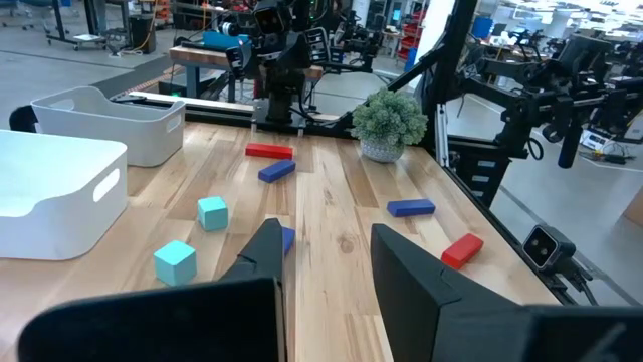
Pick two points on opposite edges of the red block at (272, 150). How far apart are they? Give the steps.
Physical span ≈ 8.9 cm
Edges: (246, 148), (292, 153)
Apparent span = √((292 − 246)² + (153 − 148)²) = 46 px
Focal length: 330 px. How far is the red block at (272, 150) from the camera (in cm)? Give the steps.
Depth = focal length × physical span ÷ apparent span = 330 × 8.9 ÷ 46 = 63.8 cm
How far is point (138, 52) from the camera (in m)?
4.350
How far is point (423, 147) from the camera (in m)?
0.807
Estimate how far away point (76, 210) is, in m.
0.317
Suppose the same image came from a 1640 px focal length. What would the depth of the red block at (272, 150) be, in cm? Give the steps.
Depth = focal length × physical span ÷ apparent span = 1640 × 8.9 ÷ 46 = 317.3 cm
